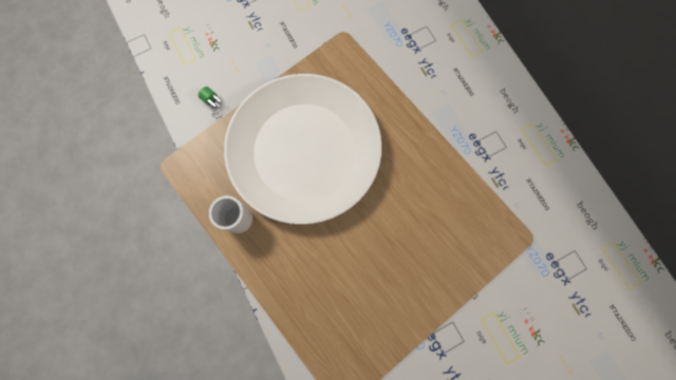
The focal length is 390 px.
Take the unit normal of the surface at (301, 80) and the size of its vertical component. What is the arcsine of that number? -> 51 degrees.
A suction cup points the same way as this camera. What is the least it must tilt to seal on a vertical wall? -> 78 degrees.
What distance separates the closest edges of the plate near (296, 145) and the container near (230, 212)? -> 0.6 centimetres.
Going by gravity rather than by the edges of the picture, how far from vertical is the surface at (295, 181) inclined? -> 90 degrees.
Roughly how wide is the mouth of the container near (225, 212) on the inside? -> 4.5 centimetres.
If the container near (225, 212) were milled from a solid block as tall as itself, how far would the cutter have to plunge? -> 7.2 centimetres.
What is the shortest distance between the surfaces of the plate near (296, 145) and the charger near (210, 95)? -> 4.6 centimetres.
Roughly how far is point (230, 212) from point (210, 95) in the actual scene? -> 21.9 centimetres.
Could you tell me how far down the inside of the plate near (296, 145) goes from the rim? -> 3.2 centimetres.
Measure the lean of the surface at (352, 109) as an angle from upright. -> 52 degrees.
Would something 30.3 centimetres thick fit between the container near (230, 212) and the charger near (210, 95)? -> No.
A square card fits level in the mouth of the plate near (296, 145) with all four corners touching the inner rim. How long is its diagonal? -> 26.6 centimetres.
